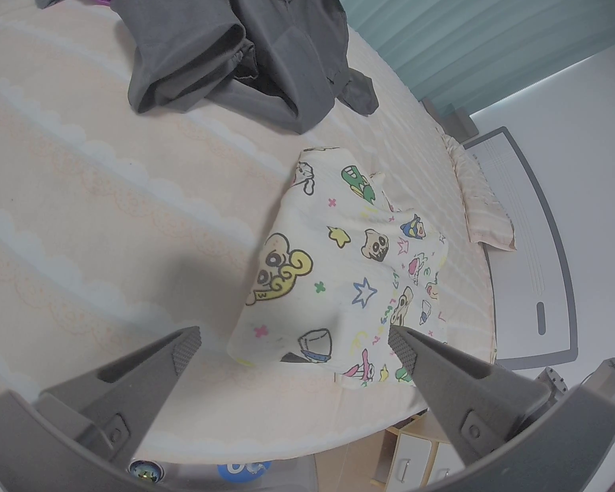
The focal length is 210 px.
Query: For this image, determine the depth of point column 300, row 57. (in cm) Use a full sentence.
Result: In this image, the depth of point column 300, row 57 is roughly 16.2 centimeters.
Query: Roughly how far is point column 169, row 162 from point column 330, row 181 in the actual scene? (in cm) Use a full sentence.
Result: As the crow flies, point column 169, row 162 to point column 330, row 181 is 13.1 centimeters.
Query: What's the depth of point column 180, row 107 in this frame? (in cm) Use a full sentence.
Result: In camera coordinates, point column 180, row 107 has a depth of 12.7 centimeters.
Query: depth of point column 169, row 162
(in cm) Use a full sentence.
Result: The camera is separated from point column 169, row 162 by 12.1 centimeters.
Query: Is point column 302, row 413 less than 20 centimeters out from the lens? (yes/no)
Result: yes
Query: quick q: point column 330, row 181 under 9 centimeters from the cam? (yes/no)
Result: no
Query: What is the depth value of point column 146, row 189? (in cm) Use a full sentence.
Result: Looking through the camera, point column 146, row 189 is about 10.8 centimeters away.
